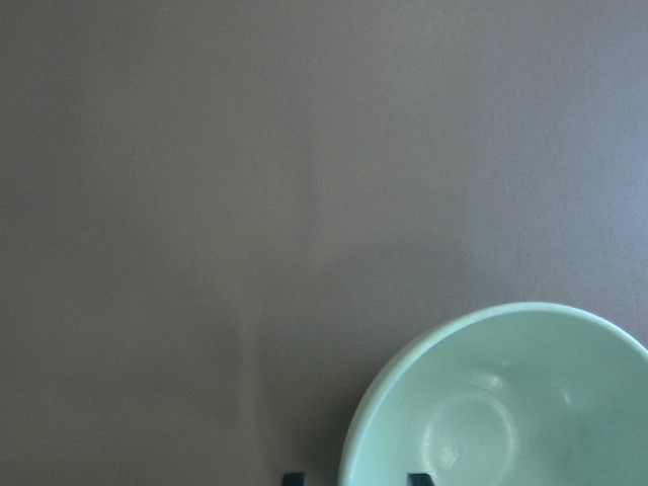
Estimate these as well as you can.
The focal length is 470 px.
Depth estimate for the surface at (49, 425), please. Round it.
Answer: 18 cm.
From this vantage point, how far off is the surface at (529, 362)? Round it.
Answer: 19 cm.
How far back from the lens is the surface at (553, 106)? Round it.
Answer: 23 cm.
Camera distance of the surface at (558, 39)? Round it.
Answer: 24 cm.
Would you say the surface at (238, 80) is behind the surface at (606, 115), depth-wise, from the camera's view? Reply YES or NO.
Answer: NO.
